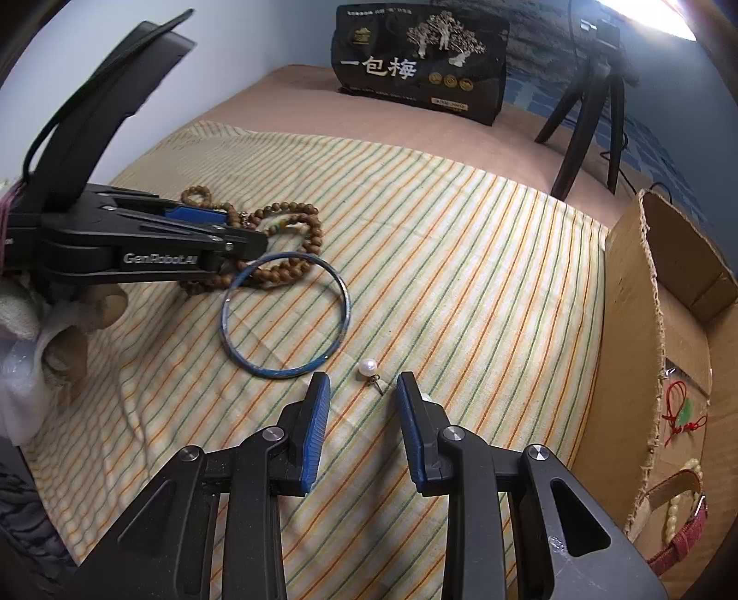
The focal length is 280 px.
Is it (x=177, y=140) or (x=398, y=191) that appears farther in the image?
(x=177, y=140)

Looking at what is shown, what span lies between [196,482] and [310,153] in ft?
0.834

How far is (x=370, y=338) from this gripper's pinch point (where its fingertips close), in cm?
2.3

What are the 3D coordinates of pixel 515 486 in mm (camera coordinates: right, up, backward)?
(45, -52, -62)

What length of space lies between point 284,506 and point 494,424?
10.0 centimetres

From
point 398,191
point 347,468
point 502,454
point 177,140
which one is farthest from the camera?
point 177,140

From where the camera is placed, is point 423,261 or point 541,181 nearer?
point 423,261

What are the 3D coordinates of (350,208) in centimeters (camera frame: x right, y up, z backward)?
(-0.8, 6.7, -18.5)

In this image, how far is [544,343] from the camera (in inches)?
5.03

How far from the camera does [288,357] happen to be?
5.25 inches

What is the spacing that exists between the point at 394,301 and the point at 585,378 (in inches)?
4.55

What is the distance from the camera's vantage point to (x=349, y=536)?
0.090 meters

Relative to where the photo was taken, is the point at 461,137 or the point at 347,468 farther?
the point at 461,137

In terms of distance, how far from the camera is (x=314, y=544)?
0.290 ft

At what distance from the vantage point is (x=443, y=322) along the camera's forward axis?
13.8cm

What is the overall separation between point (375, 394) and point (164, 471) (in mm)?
91

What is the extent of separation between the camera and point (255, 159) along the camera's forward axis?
0.761 ft

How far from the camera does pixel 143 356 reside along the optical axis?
5.43 inches

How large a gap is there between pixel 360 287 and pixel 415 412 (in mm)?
79

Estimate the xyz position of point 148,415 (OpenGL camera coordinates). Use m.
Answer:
(-0.123, -0.062, -0.119)

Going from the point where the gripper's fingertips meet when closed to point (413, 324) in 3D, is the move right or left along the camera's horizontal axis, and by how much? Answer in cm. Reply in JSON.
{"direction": "right", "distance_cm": 2.4}

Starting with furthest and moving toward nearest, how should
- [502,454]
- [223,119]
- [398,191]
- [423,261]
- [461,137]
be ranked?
1. [223,119]
2. [461,137]
3. [398,191]
4. [423,261]
5. [502,454]

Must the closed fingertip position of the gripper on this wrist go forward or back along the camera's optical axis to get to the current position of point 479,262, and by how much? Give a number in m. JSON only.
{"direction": "forward", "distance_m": 0.028}

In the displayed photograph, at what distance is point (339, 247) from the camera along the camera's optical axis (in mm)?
168

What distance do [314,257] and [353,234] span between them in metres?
0.032

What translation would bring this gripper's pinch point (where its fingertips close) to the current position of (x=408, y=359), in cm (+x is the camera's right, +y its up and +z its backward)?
(2.0, 1.2, -0.1)

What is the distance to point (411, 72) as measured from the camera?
0.854ft
